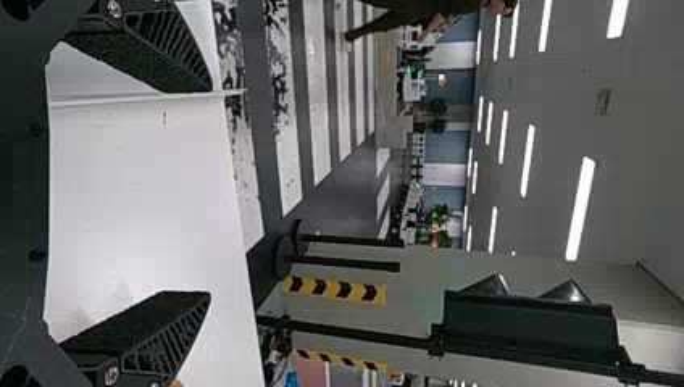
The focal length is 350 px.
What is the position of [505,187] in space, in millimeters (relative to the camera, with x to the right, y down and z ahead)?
(3505, -86, 7476)

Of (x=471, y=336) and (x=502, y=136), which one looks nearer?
(x=471, y=336)

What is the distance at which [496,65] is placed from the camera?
941.1cm

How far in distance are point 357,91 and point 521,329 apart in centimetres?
391.9

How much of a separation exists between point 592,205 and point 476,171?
8.422 metres

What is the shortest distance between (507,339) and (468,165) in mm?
12795

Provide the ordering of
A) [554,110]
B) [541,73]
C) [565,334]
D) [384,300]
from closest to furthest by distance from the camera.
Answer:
[565,334], [384,300], [554,110], [541,73]

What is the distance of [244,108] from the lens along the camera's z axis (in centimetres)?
204.2

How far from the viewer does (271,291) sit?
251.6cm

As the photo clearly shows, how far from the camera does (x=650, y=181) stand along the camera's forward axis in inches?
103.52

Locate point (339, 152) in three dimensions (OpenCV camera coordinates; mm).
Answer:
(-31, -462, 4099)

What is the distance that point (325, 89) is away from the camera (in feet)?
11.459

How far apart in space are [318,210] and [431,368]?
1689 mm

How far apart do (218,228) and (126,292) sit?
0.604 feet

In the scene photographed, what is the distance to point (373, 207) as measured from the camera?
6.696 meters

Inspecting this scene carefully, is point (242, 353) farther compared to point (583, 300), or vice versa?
point (583, 300)

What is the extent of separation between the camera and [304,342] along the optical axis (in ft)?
9.100

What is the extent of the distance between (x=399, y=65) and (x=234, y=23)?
7.432m

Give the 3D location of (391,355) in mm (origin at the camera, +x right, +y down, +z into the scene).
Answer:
(366, 1227, 2606)

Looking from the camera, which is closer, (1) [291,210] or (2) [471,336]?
(2) [471,336]

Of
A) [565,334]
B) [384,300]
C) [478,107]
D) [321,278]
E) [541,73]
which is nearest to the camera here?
[565,334]

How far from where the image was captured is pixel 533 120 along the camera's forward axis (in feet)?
18.815

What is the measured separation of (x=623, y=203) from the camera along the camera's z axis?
2.965 m
